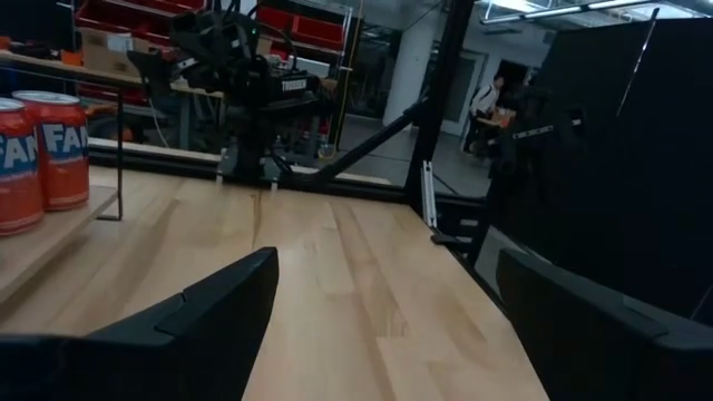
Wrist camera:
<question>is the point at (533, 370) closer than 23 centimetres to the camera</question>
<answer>No</answer>
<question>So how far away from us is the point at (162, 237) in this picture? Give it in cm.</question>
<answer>Approx. 48.5 centimetres</answer>
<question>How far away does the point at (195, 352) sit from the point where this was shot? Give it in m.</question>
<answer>Approx. 0.063 metres</answer>
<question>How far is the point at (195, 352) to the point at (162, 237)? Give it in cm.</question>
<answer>Approx. 48.4 centimetres</answer>
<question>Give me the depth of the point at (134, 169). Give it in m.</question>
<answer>Approx. 0.688 metres</answer>
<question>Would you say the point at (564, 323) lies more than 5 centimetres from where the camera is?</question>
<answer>Yes</answer>
